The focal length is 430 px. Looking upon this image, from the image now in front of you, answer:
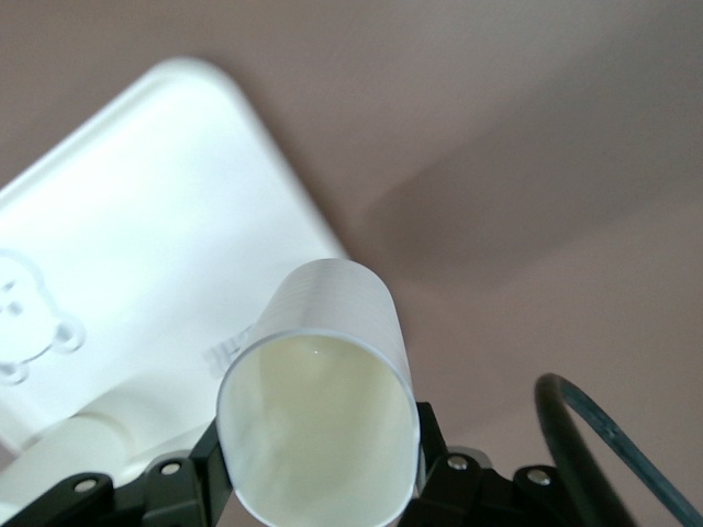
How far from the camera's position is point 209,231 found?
0.826 ft

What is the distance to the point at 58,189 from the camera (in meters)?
0.251

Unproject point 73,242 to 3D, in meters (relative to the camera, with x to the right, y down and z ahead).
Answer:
(-0.176, -0.015, 0.264)

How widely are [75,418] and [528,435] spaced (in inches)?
12.90

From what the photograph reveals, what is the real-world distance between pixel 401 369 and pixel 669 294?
0.209 meters

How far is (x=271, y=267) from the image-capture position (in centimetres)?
25.6

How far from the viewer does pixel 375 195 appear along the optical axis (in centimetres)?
24.0

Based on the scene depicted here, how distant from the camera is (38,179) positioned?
0.819 feet

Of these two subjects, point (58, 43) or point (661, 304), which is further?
point (661, 304)

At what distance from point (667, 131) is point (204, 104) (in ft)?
0.785

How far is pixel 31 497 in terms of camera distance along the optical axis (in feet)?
0.804

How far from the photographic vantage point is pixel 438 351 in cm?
27.5

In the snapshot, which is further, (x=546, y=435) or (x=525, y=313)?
(x=525, y=313)

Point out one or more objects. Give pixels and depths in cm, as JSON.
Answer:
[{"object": "cup", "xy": [319, 417], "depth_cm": 17.3}]

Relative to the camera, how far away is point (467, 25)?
8.06 inches

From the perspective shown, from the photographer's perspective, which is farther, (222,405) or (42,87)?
(42,87)

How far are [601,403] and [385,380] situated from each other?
188mm

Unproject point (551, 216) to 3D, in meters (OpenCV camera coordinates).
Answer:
(0.110, -0.027, 0.236)
